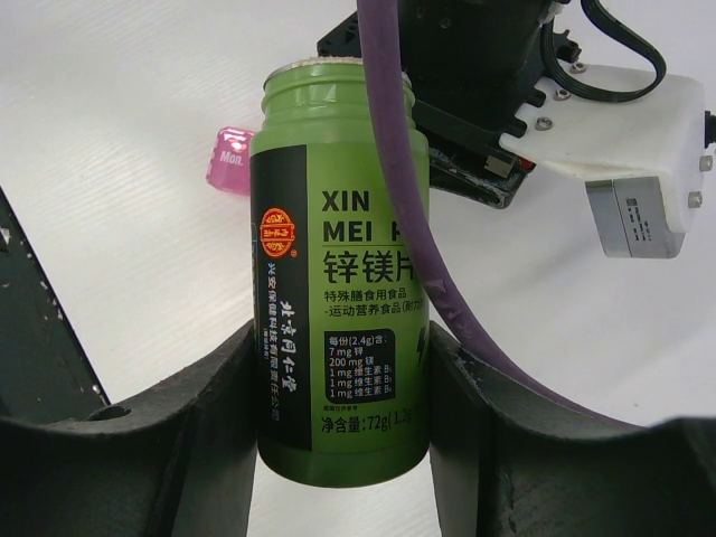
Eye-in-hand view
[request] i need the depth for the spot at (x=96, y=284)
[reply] It's about 29.0 cm away.
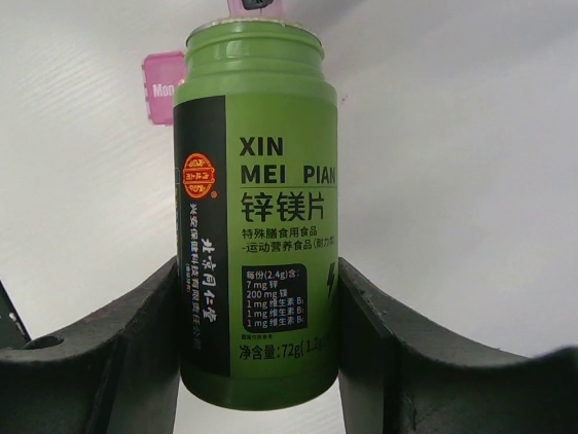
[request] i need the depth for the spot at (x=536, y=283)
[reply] It's about 26.6 cm away.
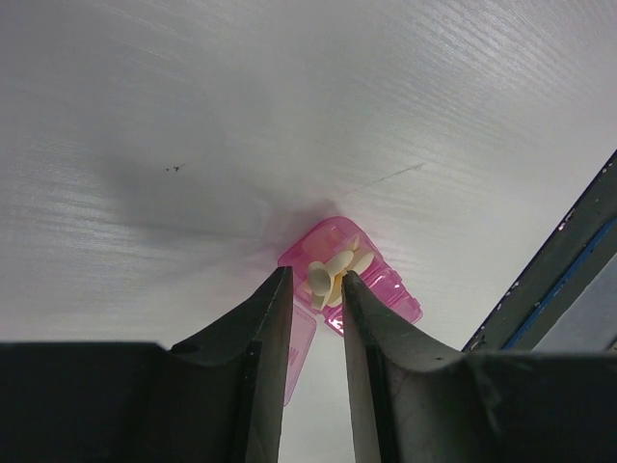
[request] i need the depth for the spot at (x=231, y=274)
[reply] It's about 16.3 cm away.
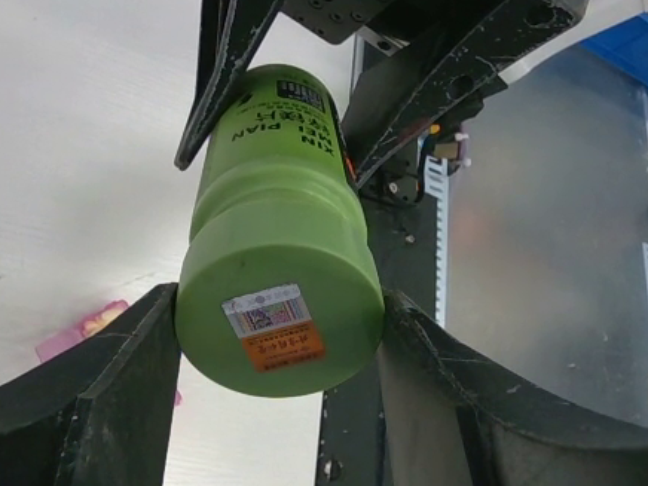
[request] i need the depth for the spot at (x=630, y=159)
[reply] It's about 84.7 cm away.
